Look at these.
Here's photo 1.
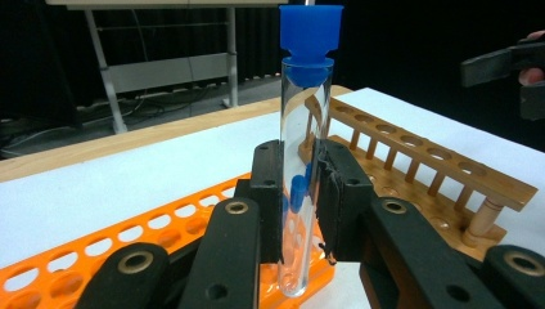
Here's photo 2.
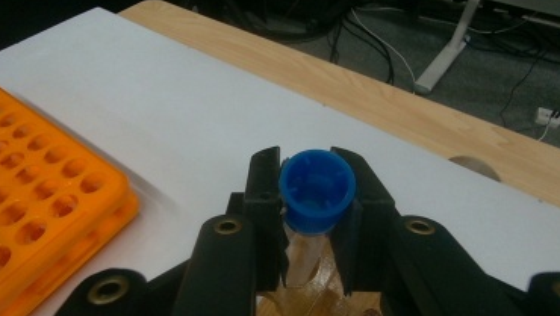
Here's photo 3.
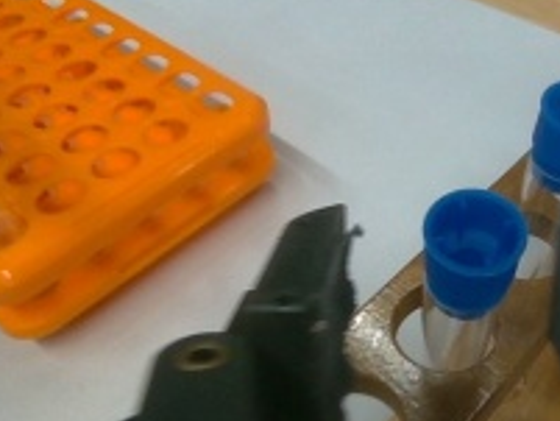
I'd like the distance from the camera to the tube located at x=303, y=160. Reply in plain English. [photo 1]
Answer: It's roughly 7.9 centimetres from the lens.
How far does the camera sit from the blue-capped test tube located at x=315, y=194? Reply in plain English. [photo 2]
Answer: Estimated at 9.1 centimetres.
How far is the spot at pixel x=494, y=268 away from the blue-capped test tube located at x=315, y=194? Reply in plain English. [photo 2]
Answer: roughly 21.0 centimetres
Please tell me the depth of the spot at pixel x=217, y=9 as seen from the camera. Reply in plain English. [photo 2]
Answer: The spot at pixel x=217, y=9 sits about 145.9 centimetres away.
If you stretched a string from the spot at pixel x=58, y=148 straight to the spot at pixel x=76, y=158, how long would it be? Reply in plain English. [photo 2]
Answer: Straight line: 2.1 centimetres.
